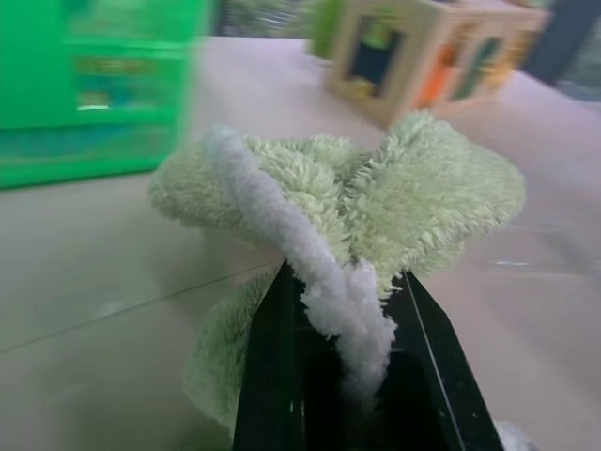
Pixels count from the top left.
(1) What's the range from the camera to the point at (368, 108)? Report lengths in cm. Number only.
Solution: 41.6
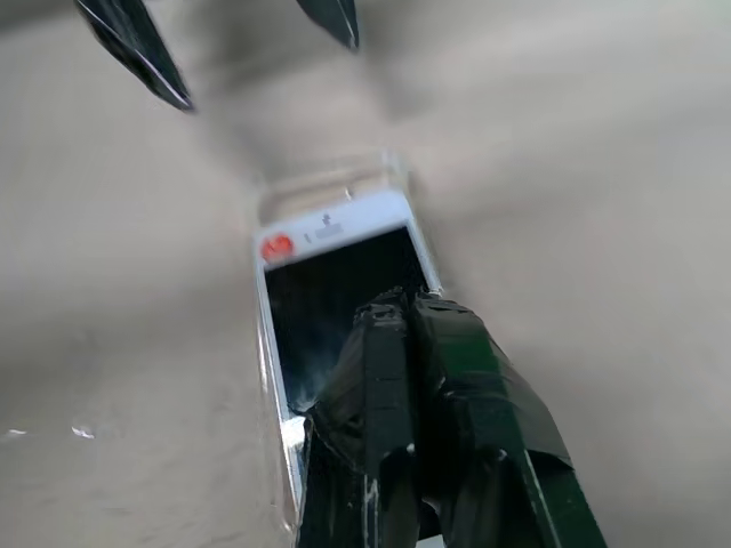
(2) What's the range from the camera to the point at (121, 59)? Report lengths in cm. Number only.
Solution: 13.9
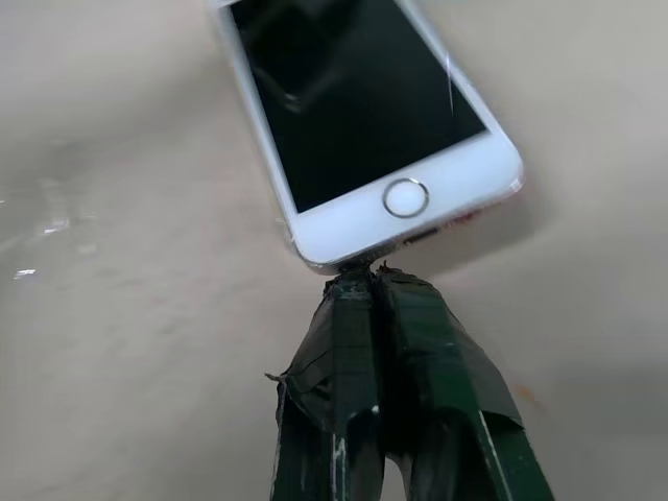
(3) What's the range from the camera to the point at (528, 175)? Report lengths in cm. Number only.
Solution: 10.9
